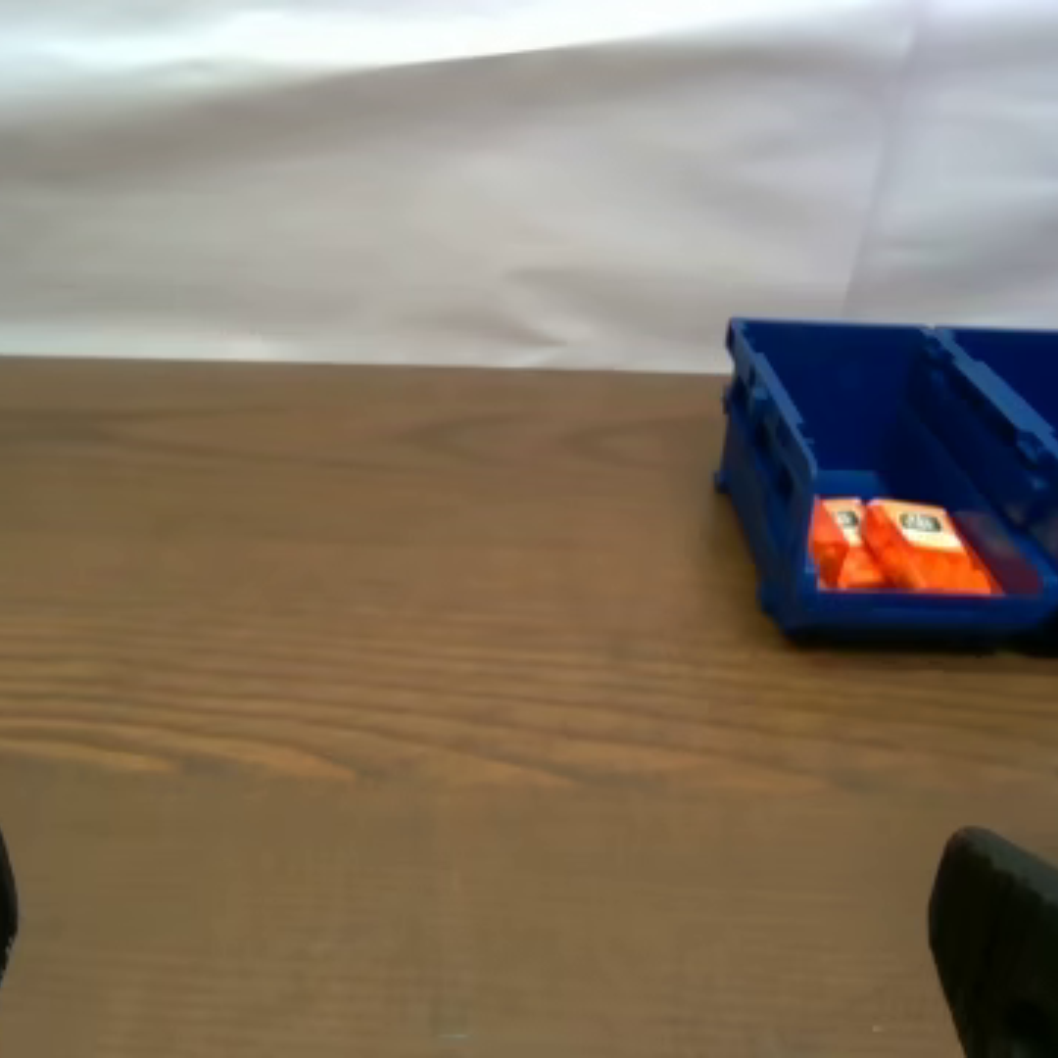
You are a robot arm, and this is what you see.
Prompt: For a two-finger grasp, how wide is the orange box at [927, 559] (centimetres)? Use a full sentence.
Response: The physical width of the orange box at [927, 559] comes out to 4.4 centimetres.

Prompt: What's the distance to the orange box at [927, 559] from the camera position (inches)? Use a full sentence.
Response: The estimated depth of the orange box at [927, 559] from the camera is 14.8 inches.

